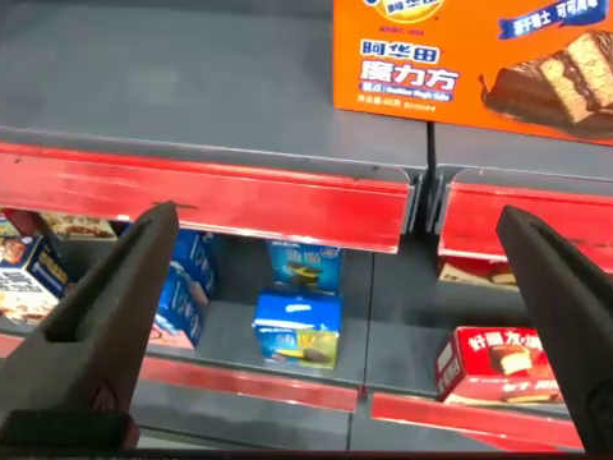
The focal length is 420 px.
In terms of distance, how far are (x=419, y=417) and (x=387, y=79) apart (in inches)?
21.21

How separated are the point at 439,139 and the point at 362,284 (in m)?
0.476

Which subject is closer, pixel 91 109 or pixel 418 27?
pixel 418 27

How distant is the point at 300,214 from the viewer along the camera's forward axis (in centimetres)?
23.2

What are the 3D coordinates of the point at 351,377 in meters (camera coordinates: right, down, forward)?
(0.066, 0.213, 0.603)

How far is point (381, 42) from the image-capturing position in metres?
0.203

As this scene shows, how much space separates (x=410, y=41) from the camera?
199mm

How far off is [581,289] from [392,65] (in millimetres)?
157

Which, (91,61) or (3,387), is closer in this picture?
(3,387)

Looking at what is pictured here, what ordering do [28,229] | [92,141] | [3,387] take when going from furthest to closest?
[28,229], [92,141], [3,387]

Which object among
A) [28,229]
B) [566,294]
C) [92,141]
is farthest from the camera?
[28,229]

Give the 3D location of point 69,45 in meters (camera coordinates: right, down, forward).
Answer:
(-0.164, -0.128, 0.288)

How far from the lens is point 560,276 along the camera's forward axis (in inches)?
3.65

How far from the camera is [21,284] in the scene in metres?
0.535

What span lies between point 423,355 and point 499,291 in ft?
0.542

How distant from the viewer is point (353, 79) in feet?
0.734

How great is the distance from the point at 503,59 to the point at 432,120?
50 mm

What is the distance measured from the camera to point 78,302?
0.084 metres

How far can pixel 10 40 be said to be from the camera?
29.4 cm

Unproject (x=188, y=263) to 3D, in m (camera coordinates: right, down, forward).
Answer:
(-0.163, 0.047, 0.579)

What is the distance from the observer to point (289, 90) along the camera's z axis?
253mm

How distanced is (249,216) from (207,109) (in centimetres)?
6.9

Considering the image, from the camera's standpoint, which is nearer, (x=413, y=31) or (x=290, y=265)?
(x=413, y=31)
